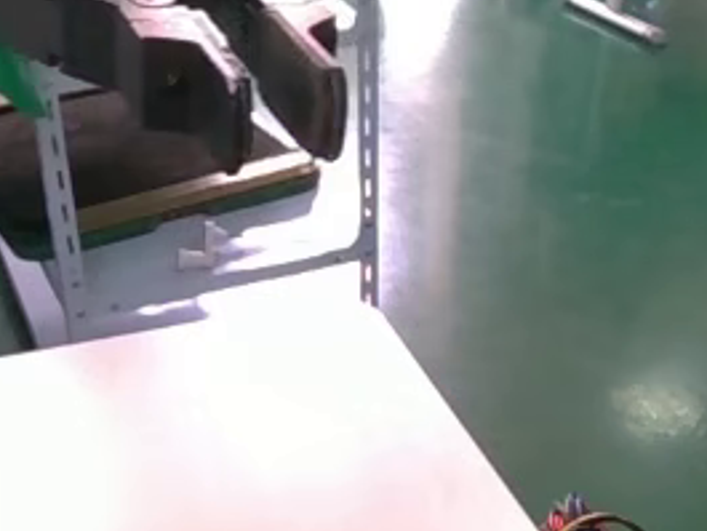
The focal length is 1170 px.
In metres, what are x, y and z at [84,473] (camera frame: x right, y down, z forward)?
(-0.228, 0.176, 0.960)

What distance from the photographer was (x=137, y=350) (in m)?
1.12

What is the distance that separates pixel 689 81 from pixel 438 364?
1654 millimetres

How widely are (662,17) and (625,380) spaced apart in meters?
2.14

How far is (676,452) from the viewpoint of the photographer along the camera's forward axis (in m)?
2.01

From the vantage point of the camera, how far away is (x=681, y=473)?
196.1 centimetres

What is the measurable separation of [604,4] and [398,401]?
3.26m

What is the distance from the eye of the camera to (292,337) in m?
1.14

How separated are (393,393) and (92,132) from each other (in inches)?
48.23

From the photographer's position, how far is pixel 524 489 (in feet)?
6.30

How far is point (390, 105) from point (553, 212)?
0.76 meters

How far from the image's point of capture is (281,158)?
6.539 ft

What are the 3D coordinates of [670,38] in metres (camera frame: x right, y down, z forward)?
(0.998, -0.711, 3.822)

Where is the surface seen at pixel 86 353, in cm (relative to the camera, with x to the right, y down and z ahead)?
(-25.9, 8.6, 111.1)

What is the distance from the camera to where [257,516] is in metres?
0.92

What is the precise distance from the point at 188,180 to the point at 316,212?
22.1cm

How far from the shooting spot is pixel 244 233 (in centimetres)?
189.5

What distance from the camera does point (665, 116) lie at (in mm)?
3279
